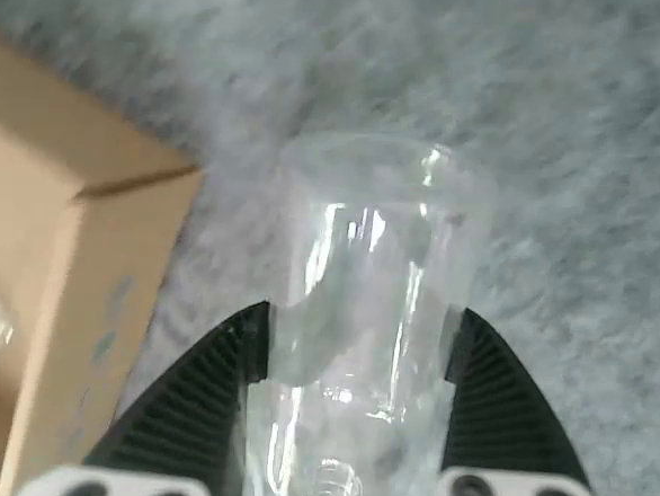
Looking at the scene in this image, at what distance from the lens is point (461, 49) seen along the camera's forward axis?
138 millimetres

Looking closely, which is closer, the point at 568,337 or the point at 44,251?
the point at 568,337

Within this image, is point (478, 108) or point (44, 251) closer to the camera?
point (478, 108)

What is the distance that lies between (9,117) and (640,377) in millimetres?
193

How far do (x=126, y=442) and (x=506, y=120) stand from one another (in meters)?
0.119

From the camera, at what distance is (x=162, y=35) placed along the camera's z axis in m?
0.169

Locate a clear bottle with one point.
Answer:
(371, 251)

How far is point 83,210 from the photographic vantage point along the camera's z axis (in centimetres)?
12.2

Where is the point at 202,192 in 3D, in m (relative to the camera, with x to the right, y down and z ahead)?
(-0.045, -0.020, 0.181)

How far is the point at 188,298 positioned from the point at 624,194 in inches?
5.94

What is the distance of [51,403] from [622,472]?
17.5 cm

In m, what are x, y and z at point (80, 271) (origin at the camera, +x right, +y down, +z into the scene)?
(-0.064, 0.006, 0.134)

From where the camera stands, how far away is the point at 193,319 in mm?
199

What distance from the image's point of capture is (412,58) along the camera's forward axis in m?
0.143

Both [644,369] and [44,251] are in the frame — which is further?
[44,251]

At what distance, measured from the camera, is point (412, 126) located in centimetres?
14.9

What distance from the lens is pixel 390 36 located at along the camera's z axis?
14.4 centimetres

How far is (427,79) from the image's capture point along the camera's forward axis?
14.4 cm
